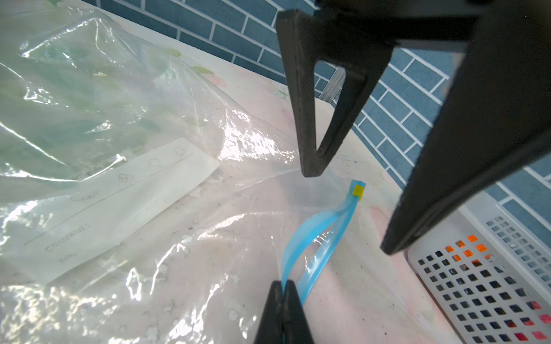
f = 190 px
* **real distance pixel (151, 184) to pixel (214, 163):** 6.6 centimetres
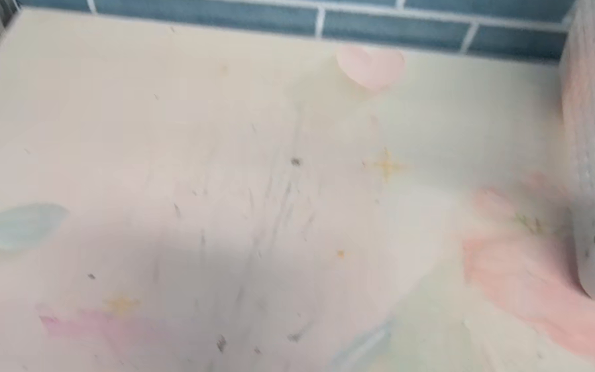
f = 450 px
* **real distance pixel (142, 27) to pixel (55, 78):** 8.8 centimetres
